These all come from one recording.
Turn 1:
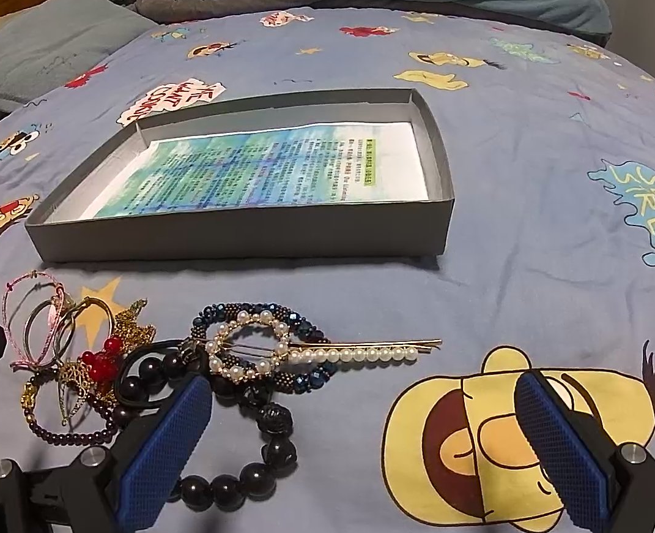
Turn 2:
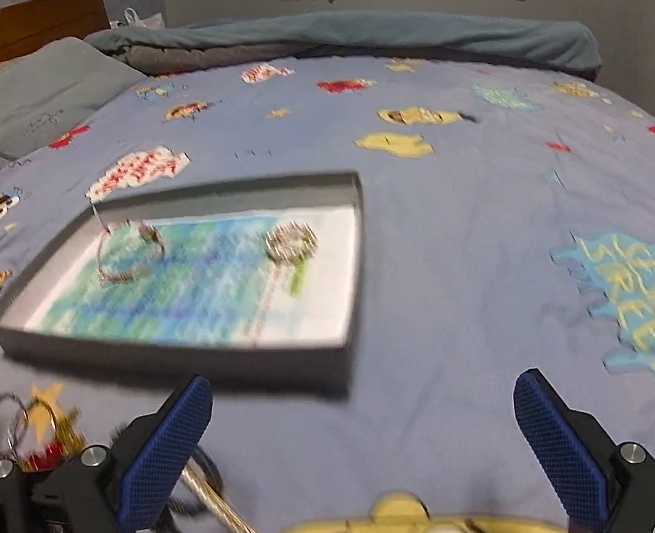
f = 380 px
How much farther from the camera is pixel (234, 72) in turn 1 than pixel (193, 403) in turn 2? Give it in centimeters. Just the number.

43.2

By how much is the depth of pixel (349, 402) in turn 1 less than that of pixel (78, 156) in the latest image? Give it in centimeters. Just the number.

42.7

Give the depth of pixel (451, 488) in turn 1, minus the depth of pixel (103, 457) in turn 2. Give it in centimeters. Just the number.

6.2

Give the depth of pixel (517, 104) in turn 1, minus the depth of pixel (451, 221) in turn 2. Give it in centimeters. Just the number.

7.4

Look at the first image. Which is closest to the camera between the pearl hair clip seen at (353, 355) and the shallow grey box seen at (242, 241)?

pearl hair clip

